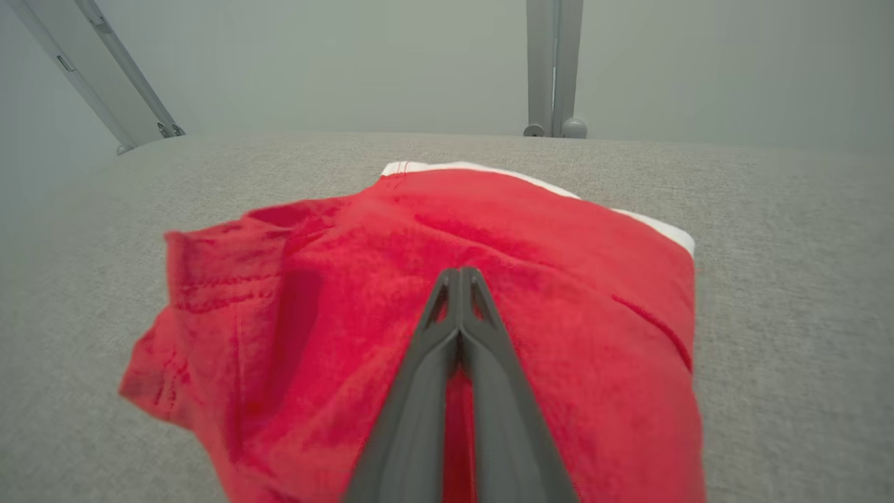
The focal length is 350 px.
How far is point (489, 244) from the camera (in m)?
0.126
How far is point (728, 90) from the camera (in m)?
0.437
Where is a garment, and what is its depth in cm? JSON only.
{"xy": [314, 314], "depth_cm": 11.7}
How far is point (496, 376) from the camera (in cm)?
6.8
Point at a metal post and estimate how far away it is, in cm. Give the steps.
Pixel: (546, 69)
Edge pixels: (527, 68), (577, 68)
Apparent size = 577 − 527 = 50 px
Real size ≈ 7.1 cm
Distance from the camera = focal length × real size ÷ apparent size = 350 × 7.1 ÷ 50 = 49.7 cm
